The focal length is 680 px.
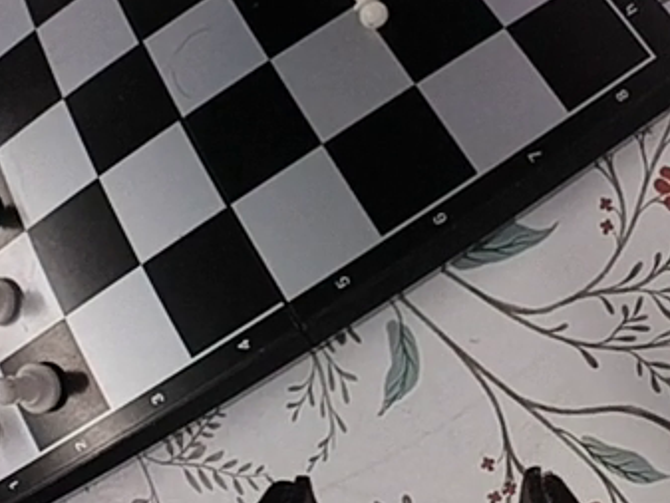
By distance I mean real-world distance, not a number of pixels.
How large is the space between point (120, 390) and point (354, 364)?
7.0 centimetres

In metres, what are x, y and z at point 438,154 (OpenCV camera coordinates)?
(0.029, -0.027, 0.185)

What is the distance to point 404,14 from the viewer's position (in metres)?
0.191

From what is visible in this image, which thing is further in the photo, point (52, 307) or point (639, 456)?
point (52, 307)

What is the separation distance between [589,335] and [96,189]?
0.507ft

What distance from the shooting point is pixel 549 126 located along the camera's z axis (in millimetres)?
180

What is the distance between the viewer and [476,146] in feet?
0.600

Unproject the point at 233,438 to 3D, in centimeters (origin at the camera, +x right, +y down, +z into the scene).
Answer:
(-3.2, 5.8, 20.3)

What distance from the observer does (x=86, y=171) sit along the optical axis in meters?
0.203

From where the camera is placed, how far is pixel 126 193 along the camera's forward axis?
0.200 m

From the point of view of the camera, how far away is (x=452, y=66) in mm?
186

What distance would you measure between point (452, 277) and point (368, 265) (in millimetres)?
28

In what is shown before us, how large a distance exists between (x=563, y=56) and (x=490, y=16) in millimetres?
25

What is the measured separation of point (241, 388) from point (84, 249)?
0.212ft

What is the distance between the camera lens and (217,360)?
190 millimetres

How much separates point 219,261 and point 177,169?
31 millimetres

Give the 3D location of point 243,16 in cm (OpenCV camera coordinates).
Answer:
(-2.9, -7.2, 20.0)

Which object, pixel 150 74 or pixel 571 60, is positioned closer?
pixel 571 60

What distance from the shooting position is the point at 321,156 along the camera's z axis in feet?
0.625

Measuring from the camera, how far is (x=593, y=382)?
18.6 cm
